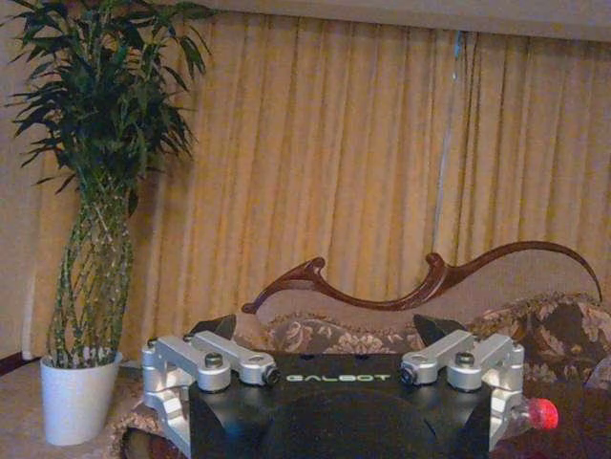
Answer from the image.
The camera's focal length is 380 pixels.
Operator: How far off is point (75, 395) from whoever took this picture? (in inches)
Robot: 62.8 in
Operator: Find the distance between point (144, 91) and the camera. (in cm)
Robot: 163.7 cm
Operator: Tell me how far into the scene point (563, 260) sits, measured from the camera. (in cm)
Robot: 175.1 cm
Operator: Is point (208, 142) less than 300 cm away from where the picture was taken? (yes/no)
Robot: yes
